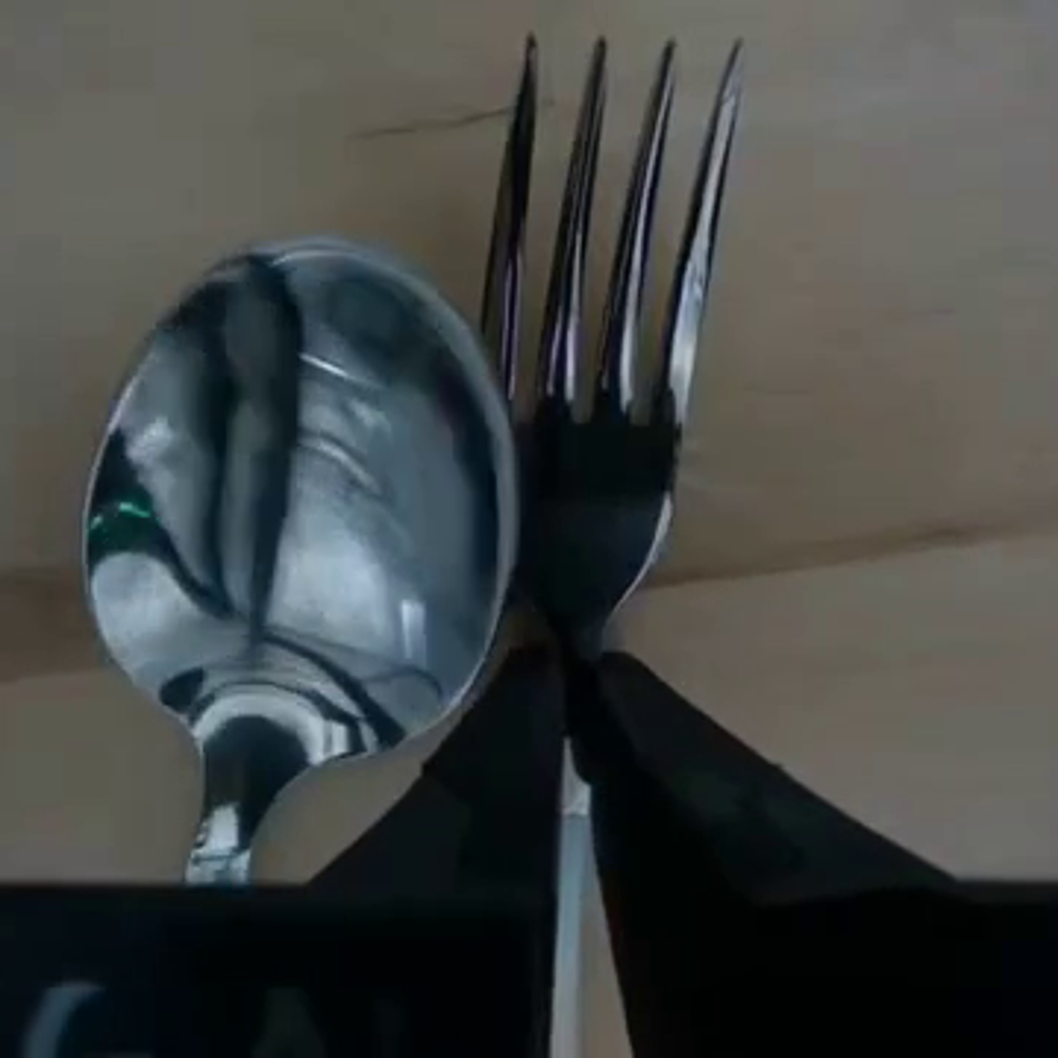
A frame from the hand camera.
What would you say the width of the spoon is? [inches] A rough figure will do. 2
Checking: how far is the fork from my camera right now? [inches] A rough figure will do. 4
Where along the depth axis is the spoon, counting from the camera? [inches] A rough figure will do. 4
